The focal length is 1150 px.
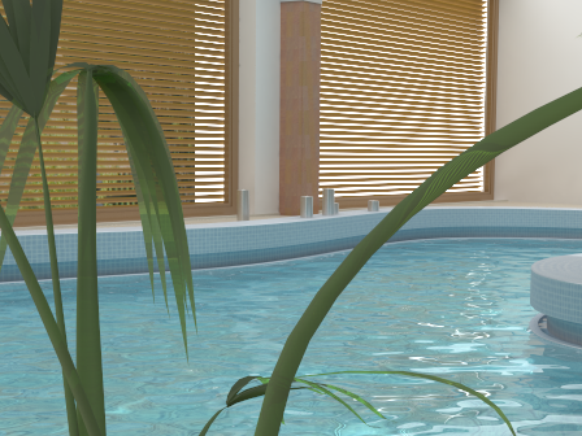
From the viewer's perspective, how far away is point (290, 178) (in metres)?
12.1

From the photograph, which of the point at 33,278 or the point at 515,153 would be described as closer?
the point at 33,278

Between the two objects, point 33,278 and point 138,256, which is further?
point 138,256

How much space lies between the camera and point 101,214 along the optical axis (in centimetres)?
1065

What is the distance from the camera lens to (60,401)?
4568 mm

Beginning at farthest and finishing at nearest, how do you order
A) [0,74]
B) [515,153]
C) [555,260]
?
[515,153]
[555,260]
[0,74]

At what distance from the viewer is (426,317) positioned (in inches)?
267

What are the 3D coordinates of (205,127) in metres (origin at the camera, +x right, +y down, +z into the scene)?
(-0.85, -0.91, 11.97)

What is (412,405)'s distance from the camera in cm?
446

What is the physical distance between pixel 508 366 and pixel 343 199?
27.1 ft

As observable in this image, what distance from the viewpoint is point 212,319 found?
6.65 meters

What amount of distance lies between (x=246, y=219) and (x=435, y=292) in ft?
10.1

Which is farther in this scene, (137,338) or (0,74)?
(137,338)

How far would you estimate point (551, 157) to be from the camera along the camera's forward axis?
51.1 ft

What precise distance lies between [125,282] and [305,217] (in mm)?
2504

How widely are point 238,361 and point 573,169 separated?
427 inches

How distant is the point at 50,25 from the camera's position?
1.35ft

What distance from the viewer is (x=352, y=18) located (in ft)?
45.1

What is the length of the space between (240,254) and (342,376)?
4.67 meters

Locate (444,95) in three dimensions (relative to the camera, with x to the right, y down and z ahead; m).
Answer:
(2.08, -1.66, 15.51)

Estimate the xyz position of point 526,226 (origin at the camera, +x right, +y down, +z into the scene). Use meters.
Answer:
(2.63, 0.09, 12.71)

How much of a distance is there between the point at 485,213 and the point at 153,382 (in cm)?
825

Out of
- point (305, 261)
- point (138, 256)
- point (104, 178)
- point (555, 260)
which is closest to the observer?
point (555, 260)
